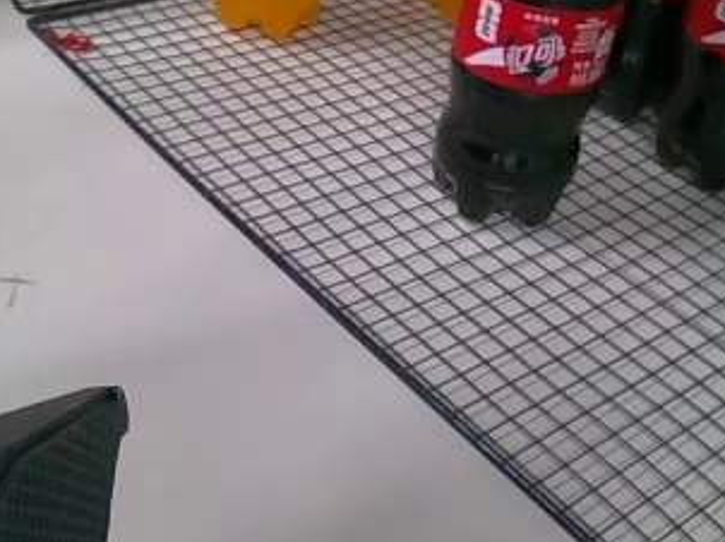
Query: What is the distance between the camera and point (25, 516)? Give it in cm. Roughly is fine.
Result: about 7 centimeters
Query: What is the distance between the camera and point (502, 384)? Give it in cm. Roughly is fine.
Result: about 33 centimeters
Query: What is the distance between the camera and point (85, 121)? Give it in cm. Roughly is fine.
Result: about 43 centimeters
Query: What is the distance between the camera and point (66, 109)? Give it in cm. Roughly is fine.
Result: about 44 centimeters
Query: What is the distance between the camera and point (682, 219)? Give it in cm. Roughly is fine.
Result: about 43 centimeters
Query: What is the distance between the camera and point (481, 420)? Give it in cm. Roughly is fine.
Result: about 32 centimeters
